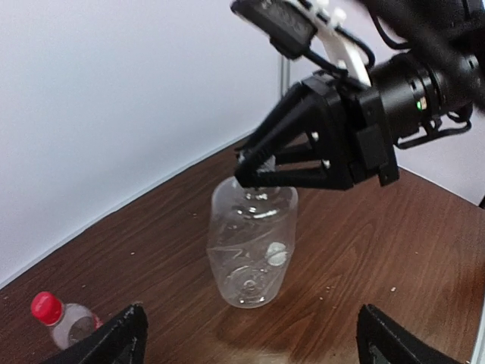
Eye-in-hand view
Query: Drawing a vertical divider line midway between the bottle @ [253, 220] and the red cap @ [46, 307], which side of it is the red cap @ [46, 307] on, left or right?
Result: left
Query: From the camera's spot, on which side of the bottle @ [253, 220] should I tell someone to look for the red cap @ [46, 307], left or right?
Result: left
